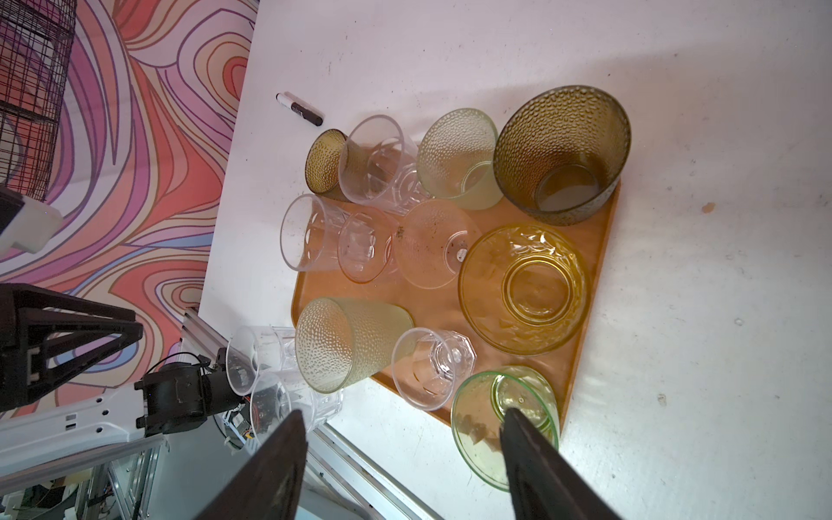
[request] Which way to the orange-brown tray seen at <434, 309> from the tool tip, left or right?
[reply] right
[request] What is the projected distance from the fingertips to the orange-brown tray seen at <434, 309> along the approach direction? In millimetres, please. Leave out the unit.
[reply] 206
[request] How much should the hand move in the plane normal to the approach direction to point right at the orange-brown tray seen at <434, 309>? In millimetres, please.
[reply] 43 to the right and 107 down
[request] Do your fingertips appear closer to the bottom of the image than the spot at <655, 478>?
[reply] no
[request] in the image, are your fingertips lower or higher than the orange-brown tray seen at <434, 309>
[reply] lower
